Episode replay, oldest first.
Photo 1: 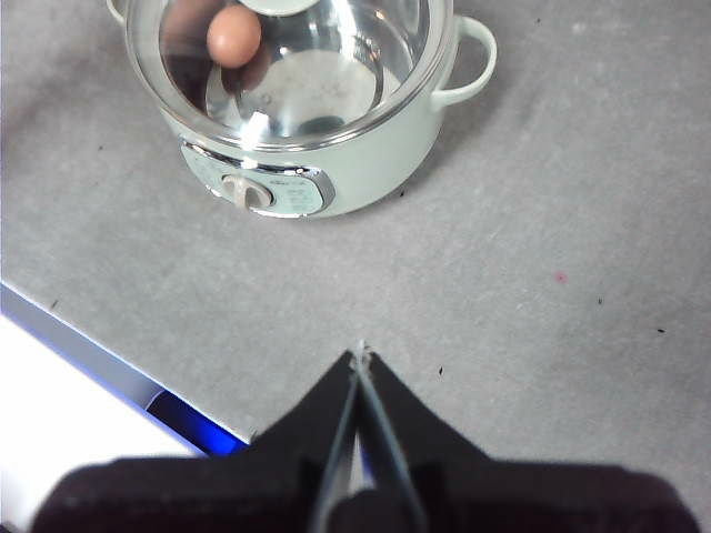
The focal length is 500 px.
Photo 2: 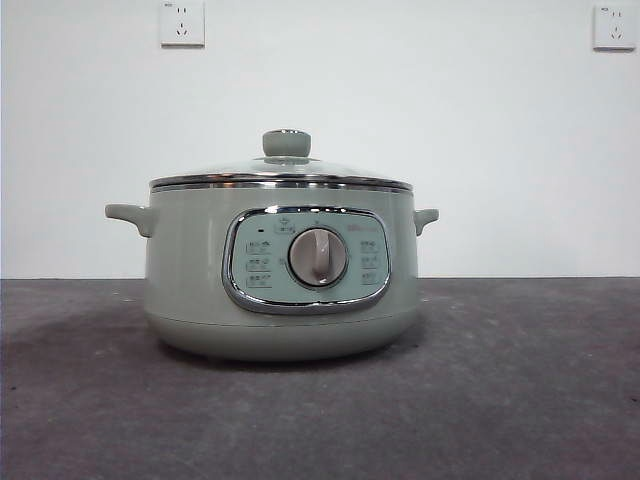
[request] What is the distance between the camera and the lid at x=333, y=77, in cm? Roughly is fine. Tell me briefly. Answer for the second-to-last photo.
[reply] Close to 47 cm.
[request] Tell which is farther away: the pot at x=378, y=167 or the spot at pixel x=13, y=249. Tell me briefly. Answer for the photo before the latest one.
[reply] The spot at pixel x=13, y=249, I'd say.
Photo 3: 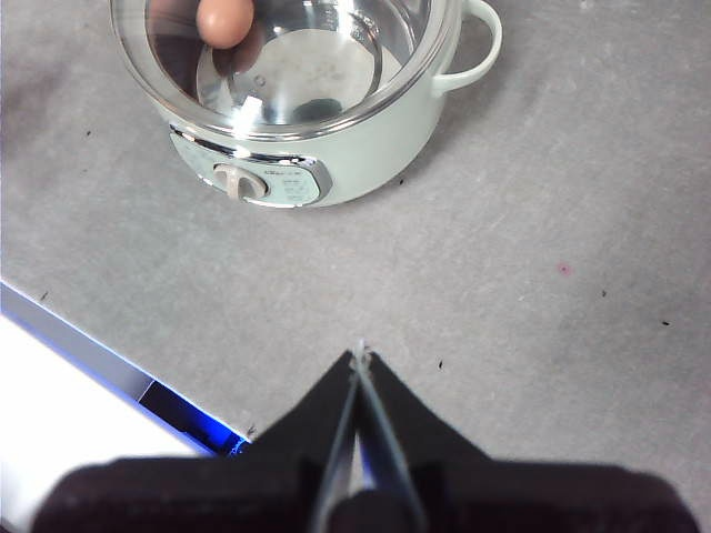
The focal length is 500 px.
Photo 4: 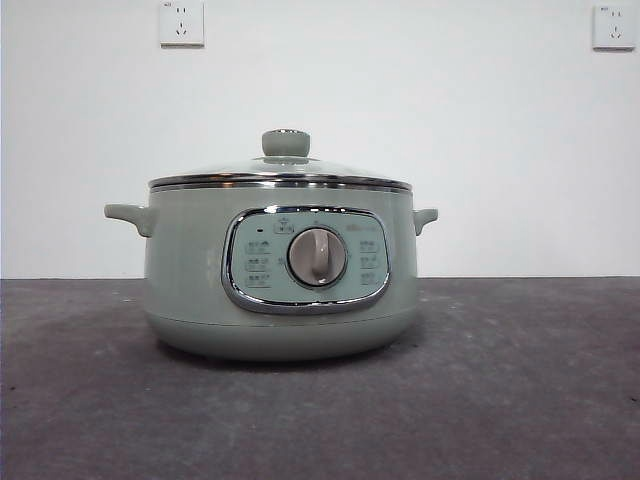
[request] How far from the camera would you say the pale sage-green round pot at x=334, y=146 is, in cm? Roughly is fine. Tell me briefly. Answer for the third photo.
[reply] The pale sage-green round pot at x=334, y=146 sits about 33 cm away.
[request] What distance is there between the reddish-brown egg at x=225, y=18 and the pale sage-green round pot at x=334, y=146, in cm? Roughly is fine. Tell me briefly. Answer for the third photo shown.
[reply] Straight line: 17 cm.
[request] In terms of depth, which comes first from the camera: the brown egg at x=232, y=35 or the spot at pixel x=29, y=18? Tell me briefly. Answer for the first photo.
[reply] The brown egg at x=232, y=35.
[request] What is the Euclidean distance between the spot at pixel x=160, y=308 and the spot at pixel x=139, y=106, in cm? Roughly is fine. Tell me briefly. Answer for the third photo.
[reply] My estimate is 20 cm.
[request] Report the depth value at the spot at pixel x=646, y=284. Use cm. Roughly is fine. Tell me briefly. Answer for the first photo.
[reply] The depth is 43 cm.
